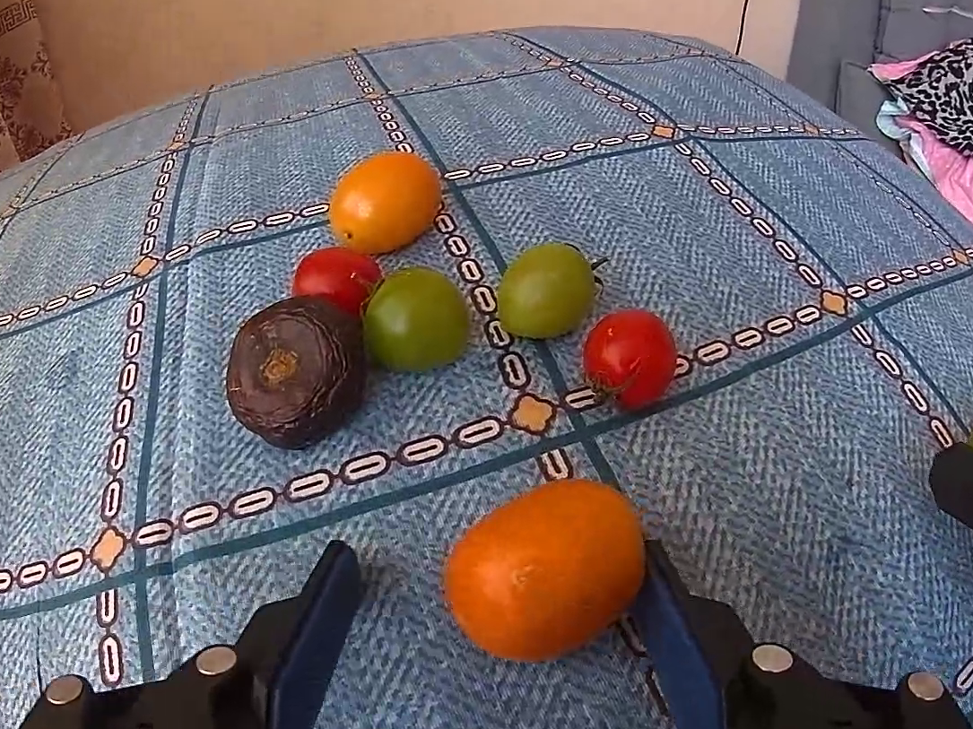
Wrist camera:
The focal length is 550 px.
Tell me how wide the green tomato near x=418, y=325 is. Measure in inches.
1.1 in
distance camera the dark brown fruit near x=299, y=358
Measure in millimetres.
135 mm
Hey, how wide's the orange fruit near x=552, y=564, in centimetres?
3.9 cm
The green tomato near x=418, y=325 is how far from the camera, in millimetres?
145 mm
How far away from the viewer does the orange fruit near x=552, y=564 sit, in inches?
3.7 in
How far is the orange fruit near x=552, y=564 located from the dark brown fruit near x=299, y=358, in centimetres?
8.4 cm
